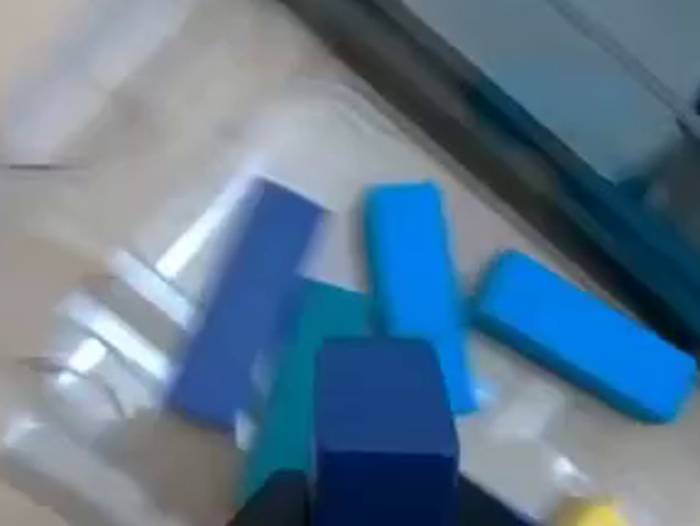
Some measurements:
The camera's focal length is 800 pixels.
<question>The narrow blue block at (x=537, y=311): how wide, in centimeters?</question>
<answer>about 2.7 cm</answer>
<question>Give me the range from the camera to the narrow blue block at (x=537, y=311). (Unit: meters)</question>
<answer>about 0.253 m</answer>
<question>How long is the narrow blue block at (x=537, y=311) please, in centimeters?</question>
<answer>about 7.8 cm</answer>
